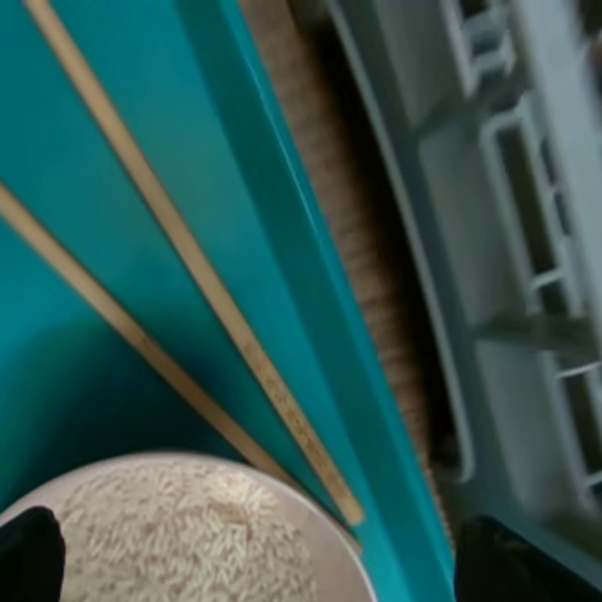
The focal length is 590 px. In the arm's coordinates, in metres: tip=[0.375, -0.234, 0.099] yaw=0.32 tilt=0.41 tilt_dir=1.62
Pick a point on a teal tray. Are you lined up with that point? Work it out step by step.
Teal tray: at (51, 400)
Spot straight below the gripper: (225, 413)
Error right in the image ~ -0.055 m
Error up in the image ~ 0.005 m
Image right, in the arm's axes = (cos(yaw), sin(yaw)) = (cos(0.32), sin(0.32)) = (0.949, 0.315)
Image up, in the arm's axes = (-sin(yaw), cos(yaw)) = (-0.315, 0.949)
Move = error right * image right + error up * image up = -0.055 * (0.949, 0.315) + 0.005 * (-0.315, 0.949) = (-0.054, -0.013) m
Goal = tip + move = (0.375, -0.234) + (-0.054, -0.013) = (0.321, -0.247) m
Length of the move = sqrt((-0.054)**2 + (-0.013)**2) = 0.056 m
Lined up (within 0.02 m)? 0.056 >= 0.02, so no
